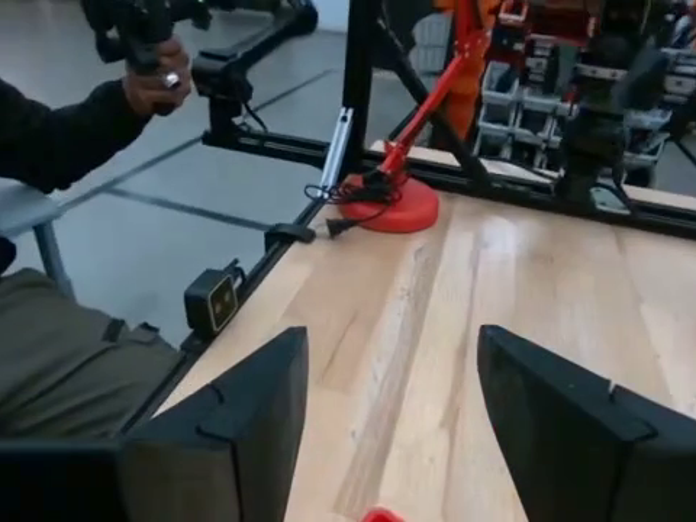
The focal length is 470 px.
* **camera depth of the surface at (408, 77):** 67.3 centimetres
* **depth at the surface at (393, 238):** 63.3 centimetres
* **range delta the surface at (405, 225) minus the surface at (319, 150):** -16.5 centimetres
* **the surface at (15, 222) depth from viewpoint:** 66.6 centimetres
